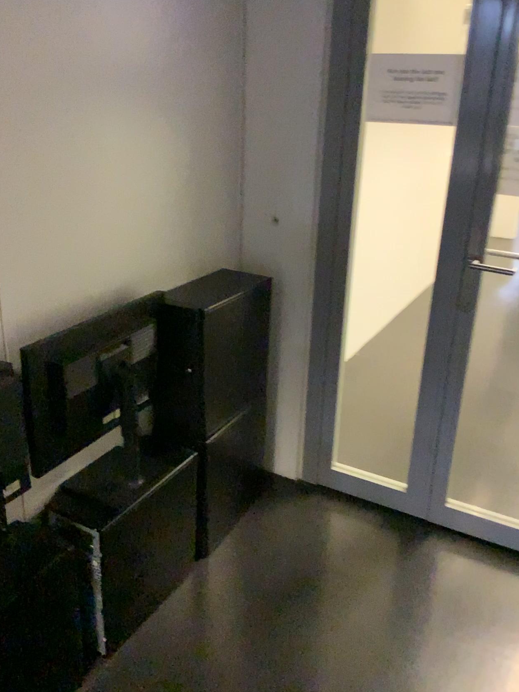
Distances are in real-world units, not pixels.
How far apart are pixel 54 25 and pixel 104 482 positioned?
1.21m

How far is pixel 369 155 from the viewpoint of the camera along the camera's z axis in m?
3.66

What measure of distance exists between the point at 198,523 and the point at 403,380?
6.35 feet

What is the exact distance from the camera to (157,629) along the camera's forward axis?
203 cm

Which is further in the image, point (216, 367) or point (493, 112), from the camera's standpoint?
point (216, 367)

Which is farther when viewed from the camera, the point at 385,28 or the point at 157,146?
the point at 385,28

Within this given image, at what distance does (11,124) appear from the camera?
1486 millimetres

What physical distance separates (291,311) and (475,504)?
1.04 m

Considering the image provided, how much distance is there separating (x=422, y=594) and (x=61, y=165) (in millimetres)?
1744

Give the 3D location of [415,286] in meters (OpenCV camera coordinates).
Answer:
(1.16, -0.44, 4.93)

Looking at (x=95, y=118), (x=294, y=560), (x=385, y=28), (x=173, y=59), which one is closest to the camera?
(x=95, y=118)

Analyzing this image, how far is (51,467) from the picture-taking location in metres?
1.82

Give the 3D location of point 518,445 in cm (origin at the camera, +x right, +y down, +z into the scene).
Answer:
(122, 47, 314)

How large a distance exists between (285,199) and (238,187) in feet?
0.63

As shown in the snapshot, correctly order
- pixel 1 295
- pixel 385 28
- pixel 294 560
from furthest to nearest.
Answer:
pixel 385 28, pixel 294 560, pixel 1 295

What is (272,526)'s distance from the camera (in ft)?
8.29

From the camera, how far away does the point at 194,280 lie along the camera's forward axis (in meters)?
2.33

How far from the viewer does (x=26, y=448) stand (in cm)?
163

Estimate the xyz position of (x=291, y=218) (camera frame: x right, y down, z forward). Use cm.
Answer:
(12, -47, 240)

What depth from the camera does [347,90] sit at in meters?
2.20

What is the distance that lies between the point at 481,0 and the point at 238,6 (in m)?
0.80

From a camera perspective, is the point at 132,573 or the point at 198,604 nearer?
the point at 132,573

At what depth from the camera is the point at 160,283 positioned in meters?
2.14
